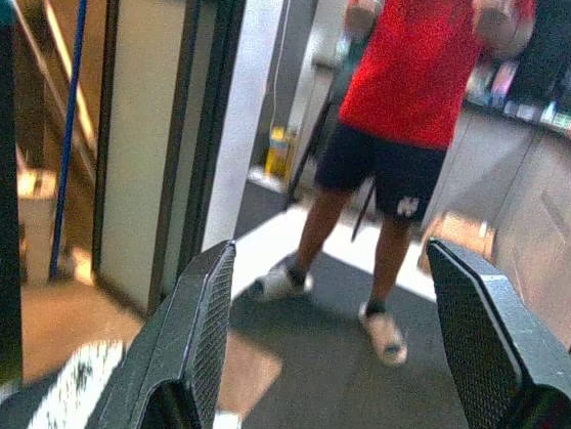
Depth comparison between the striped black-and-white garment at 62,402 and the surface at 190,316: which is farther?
the striped black-and-white garment at 62,402
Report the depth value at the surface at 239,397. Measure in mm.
approx. 1046 millimeters
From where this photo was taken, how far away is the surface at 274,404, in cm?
approx. 105 centimeters
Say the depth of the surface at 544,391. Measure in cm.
approx. 7 centimeters
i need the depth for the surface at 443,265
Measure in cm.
approx. 10 centimeters
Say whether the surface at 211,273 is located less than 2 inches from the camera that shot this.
nope
